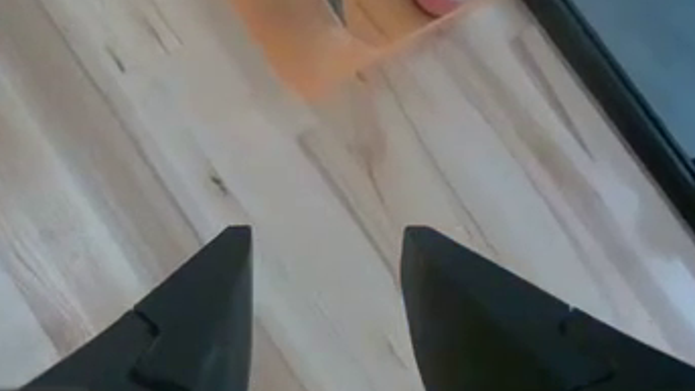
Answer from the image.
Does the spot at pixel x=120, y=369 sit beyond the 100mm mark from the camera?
No
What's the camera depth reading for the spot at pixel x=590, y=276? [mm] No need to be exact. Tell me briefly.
Roughly 435mm.
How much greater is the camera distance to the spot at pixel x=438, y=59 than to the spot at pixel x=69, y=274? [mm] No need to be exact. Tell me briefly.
I'd say 164mm.
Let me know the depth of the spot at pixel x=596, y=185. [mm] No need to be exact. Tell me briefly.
Roughly 468mm from the viewpoint.
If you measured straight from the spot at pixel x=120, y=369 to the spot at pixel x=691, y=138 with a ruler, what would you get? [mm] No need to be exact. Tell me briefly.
Best guess: 2404mm.
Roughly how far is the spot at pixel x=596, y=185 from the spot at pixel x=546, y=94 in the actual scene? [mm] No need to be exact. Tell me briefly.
Close to 70mm.
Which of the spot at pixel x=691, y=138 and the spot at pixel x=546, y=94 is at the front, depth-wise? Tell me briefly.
Closer: the spot at pixel x=546, y=94
